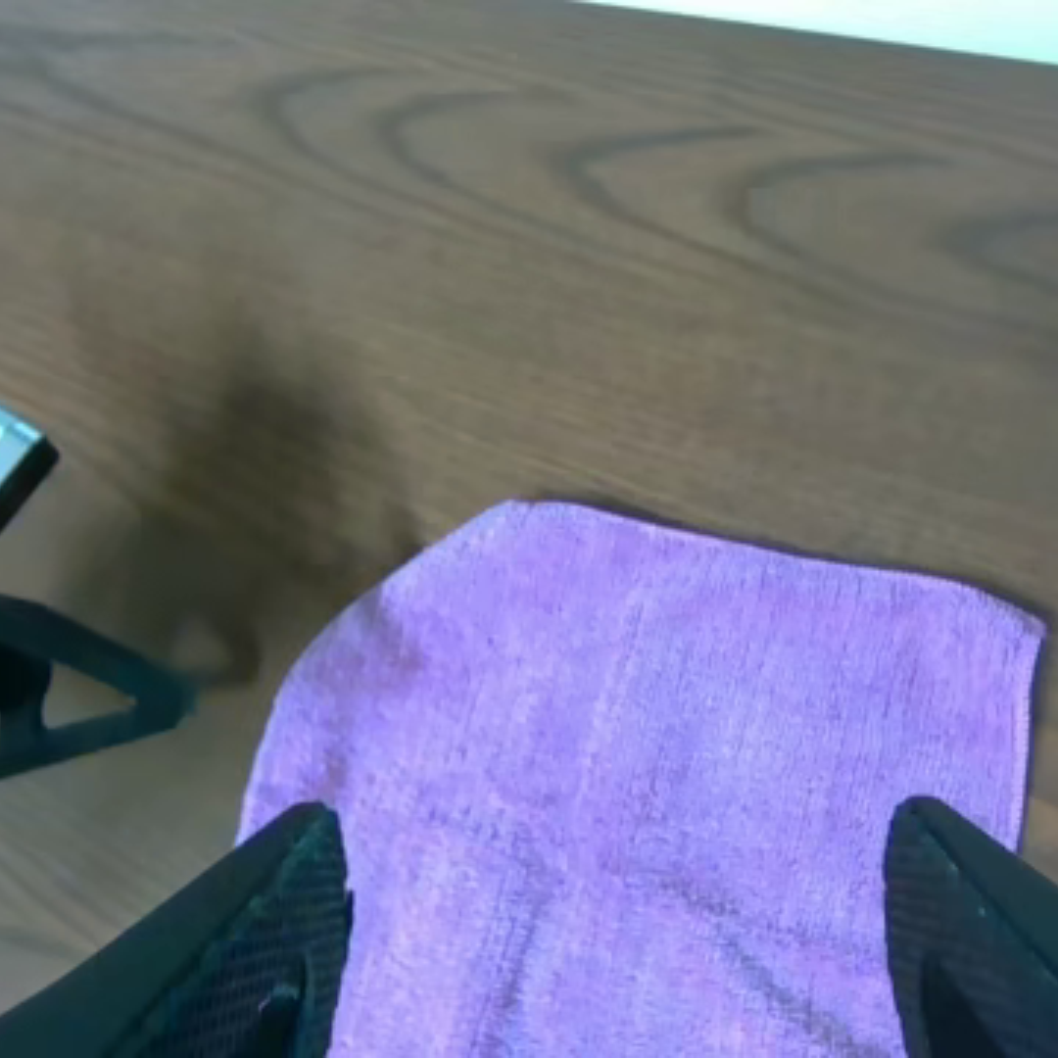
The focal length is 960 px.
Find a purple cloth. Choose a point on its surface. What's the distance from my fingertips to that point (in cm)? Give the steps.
Where the fingertips would meet: at (600, 874), depth: about 9.5 cm
Purple cloth: at (621, 718), depth: about 38.6 cm
Forward = object depth - fingertip depth = 38.6 - 9.5 = 29.1 cm
Right of the fingertips: about 0.8 cm
Down from the fingertips: about 4.4 cm
Straight-line distance = sqrt(forward^2 + right^2 + down^2) = sqrt(29.1^2 + 0.8^2 + 4.4^2) = 29.4 cm
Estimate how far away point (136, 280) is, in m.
0.527
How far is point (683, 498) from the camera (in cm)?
41.6
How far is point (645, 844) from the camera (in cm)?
36.7
